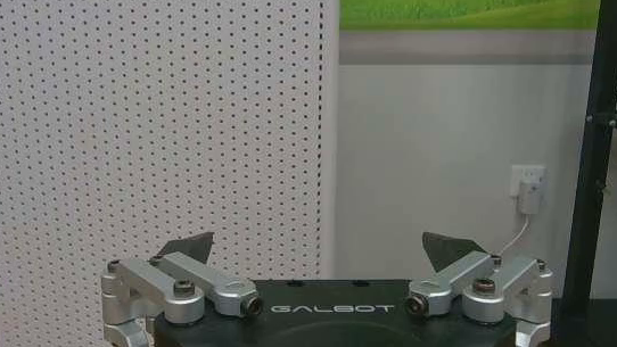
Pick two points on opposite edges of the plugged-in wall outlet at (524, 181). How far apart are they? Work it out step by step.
Real size ≈ 8.1 cm
Opposite edges: (510, 181), (543, 181)
Size in pixels = 543 - 510 = 33 px
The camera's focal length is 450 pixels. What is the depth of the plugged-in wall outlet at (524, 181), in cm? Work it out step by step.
Depth = focal length · real size / size in pixels = 450 · 8.1 / 33 = 110.5 cm
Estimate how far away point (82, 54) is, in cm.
62.8
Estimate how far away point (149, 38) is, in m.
0.620
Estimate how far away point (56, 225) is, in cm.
67.9
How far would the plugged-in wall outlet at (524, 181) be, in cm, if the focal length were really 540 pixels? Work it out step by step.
Depth = focal length · real size / size in pixels = 540 · 8.1 / 33 = 132.5 cm
